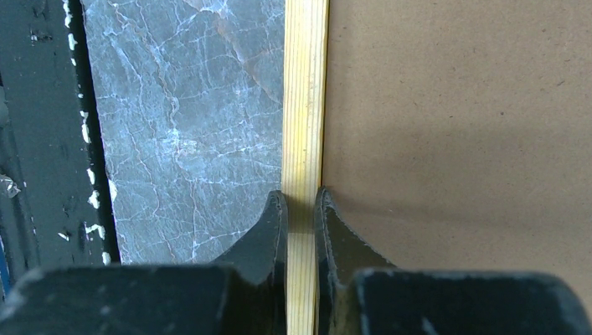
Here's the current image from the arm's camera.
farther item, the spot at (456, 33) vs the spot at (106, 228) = spot at (106, 228)
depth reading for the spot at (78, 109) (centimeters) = 17
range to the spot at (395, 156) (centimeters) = 14
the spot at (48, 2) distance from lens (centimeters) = 16
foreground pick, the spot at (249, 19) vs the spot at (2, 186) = spot at (249, 19)
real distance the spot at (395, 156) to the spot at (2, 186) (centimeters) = 19
